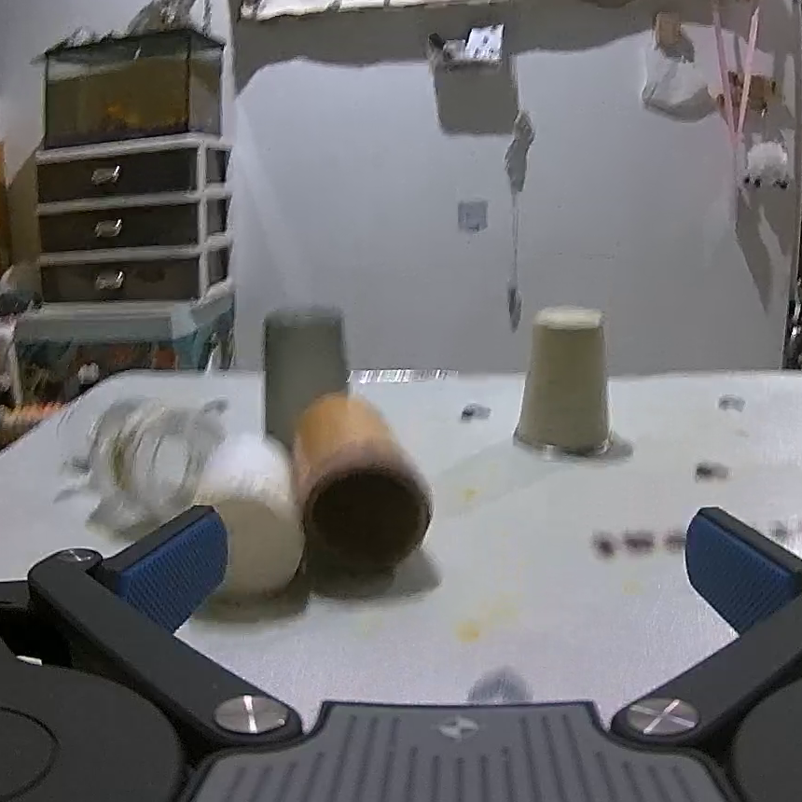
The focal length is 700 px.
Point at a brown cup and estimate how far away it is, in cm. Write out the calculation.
Position in the image: (366, 505)
Edges: (297, 496), (416, 469)
Size in the image = √((416 − 297)² + (496 − 469)²) = 122 px
Actual size ≈ 6.7 cm
Depth = focal length × actual size ÷ size in the image = 700 × 6.7 ÷ 122 = 38.4 cm
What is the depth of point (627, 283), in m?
1.313
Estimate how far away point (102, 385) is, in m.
0.697
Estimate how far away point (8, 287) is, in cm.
115.9
